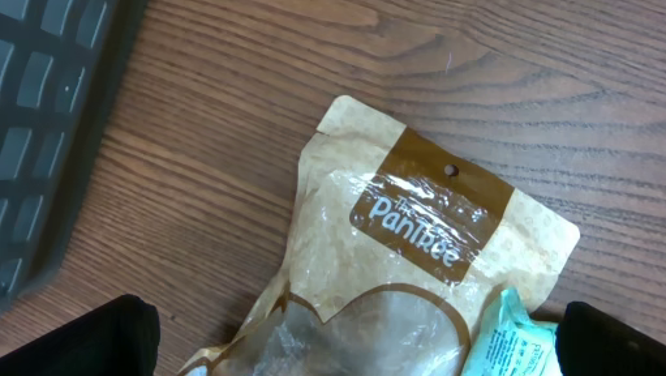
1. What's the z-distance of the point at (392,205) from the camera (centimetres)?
about 22.4 centimetres
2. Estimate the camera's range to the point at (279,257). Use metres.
about 0.258 metres
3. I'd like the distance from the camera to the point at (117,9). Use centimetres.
about 23.7 centimetres
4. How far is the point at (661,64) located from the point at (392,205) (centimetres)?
about 16.4 centimetres
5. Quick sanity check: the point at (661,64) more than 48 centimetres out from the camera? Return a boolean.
false
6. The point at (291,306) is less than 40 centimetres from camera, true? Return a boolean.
true
